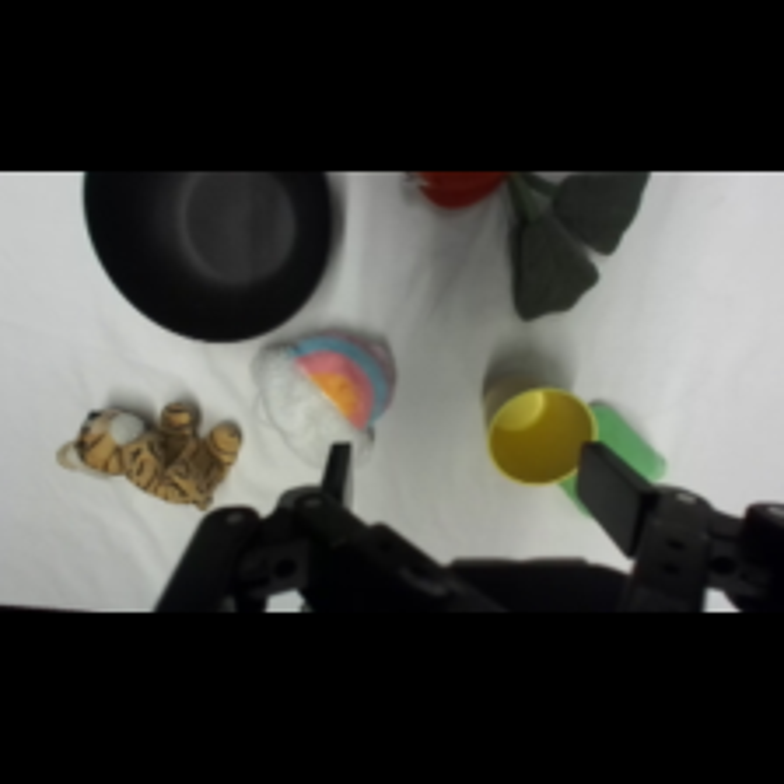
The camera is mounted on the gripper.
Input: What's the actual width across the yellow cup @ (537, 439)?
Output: 87 mm
